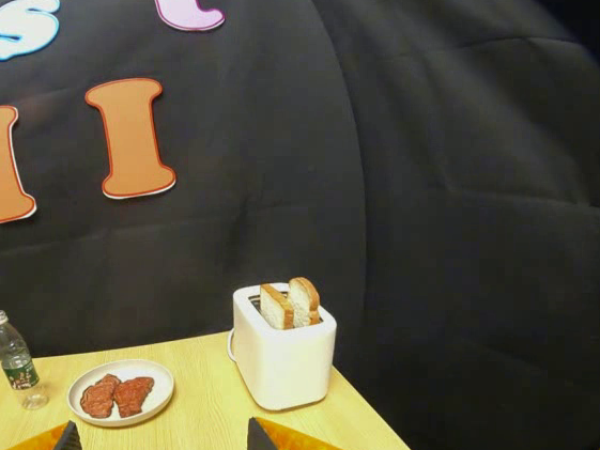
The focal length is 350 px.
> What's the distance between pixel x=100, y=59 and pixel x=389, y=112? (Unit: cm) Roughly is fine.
Straight-line distance, pixel x=100, y=59 to pixel x=389, y=112: 64 cm.
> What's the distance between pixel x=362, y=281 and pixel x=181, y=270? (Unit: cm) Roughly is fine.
Straight-line distance, pixel x=362, y=281 to pixel x=181, y=270: 47 cm.
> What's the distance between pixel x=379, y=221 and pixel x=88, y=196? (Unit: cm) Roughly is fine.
Straight-line distance, pixel x=379, y=221 to pixel x=88, y=196: 66 cm.
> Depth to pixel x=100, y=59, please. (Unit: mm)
Pixel x=100, y=59 sits 580 mm from the camera.
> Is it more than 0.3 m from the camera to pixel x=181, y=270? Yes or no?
yes
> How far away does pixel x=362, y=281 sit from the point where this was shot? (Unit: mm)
Pixel x=362, y=281 has a depth from the camera of 901 mm.
